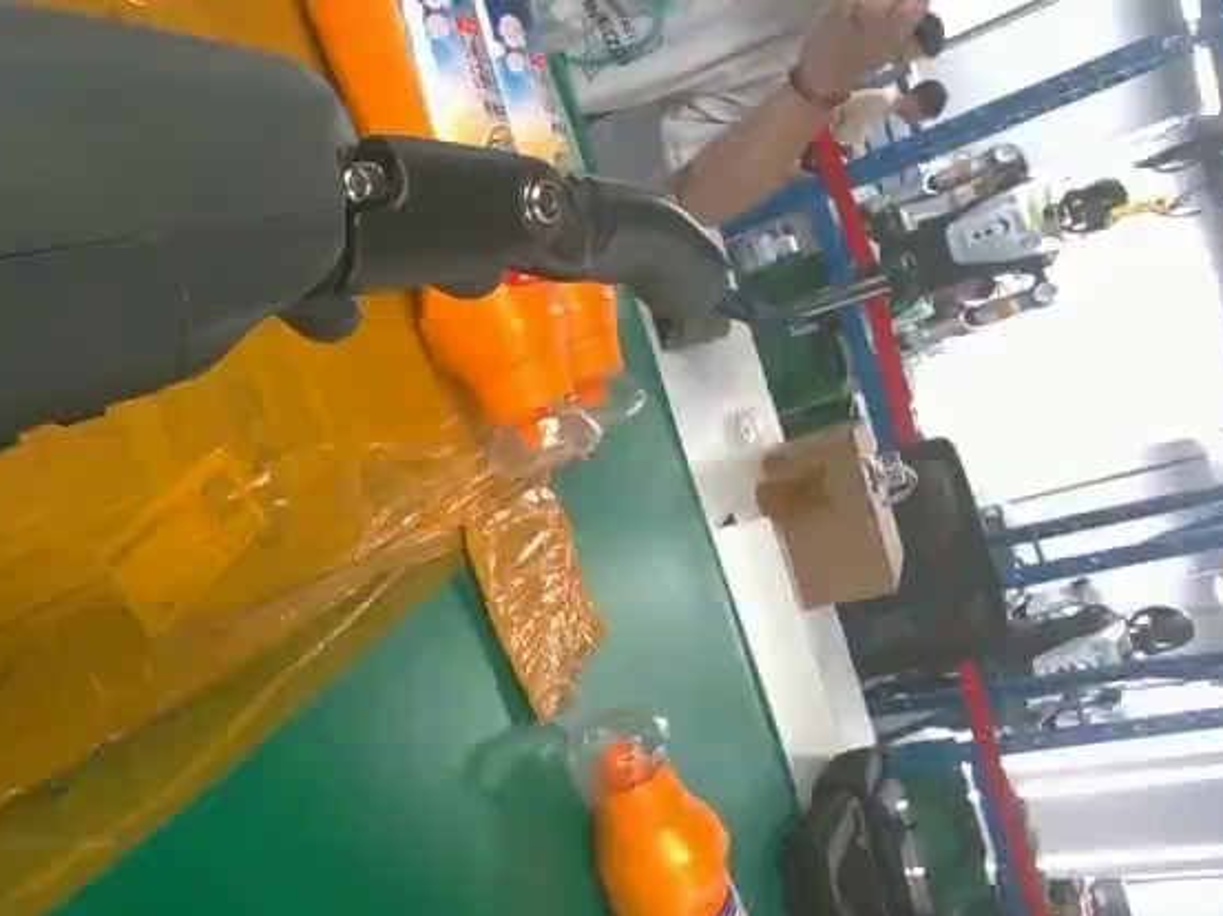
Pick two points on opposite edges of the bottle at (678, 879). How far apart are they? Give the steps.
Physical span ≈ 6.9 cm
Endpoints: (612, 904), (728, 862)
Span in pixels = √((728 − 612)² + (904 − 862)²) = 123 px
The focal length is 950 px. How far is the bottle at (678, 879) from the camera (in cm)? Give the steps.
Depth = focal length × physical span / span in pixels = 950 × 6.9 / 123 = 53.3 cm
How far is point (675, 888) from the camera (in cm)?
50.5
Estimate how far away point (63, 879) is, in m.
0.260
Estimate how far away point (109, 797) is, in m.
0.279
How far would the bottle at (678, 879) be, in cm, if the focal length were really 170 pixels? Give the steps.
Depth = focal length × physical span / span in pixels = 170 × 6.9 / 123 = 9.5 cm
